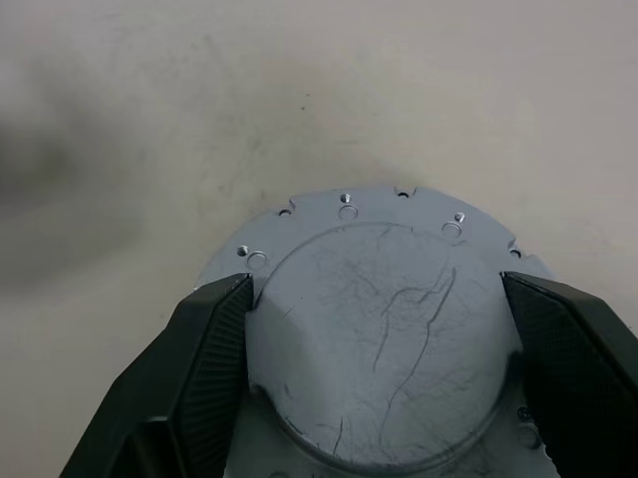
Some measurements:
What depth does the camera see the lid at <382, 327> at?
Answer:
roughly 8.8cm
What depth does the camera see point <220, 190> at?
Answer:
roughly 15.6cm
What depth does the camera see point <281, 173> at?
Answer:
roughly 15.9cm
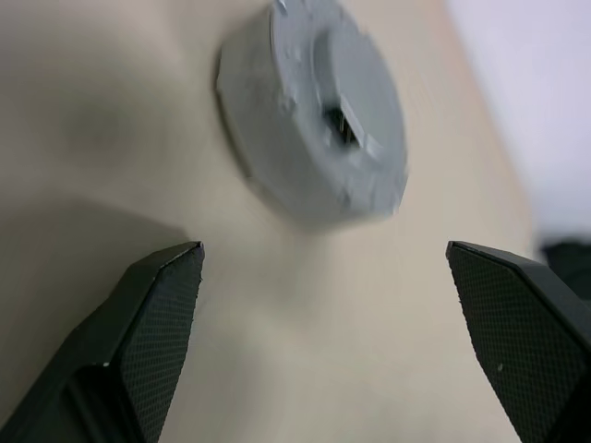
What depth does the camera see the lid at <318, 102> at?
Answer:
roughly 10.4cm
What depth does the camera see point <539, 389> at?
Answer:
roughly 6.5cm
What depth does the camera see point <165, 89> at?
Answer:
roughly 9.9cm
